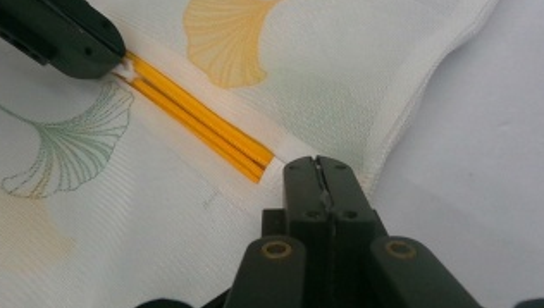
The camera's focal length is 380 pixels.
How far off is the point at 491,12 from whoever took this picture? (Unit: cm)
12.0 centimetres
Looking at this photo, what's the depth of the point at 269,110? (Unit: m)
0.123 metres
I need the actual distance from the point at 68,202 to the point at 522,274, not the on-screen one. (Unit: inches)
5.5 inches
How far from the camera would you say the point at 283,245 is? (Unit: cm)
6.4 centimetres
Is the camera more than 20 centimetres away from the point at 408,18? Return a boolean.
False
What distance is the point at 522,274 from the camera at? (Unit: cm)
9.0 centimetres
